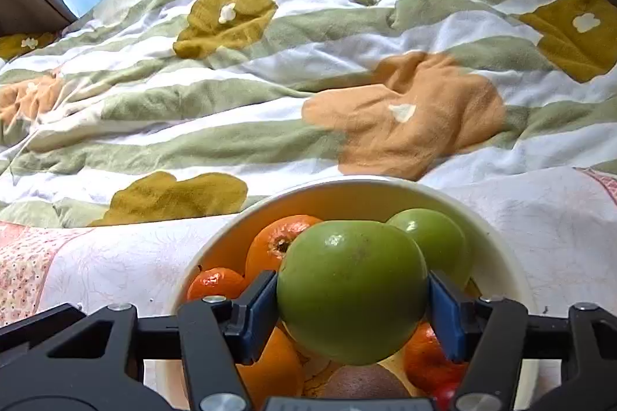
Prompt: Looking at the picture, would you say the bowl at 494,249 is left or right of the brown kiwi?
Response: right

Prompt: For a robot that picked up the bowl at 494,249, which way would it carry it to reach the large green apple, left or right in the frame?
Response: left

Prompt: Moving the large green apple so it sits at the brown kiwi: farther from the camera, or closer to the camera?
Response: farther

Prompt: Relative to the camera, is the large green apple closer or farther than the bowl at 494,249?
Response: closer

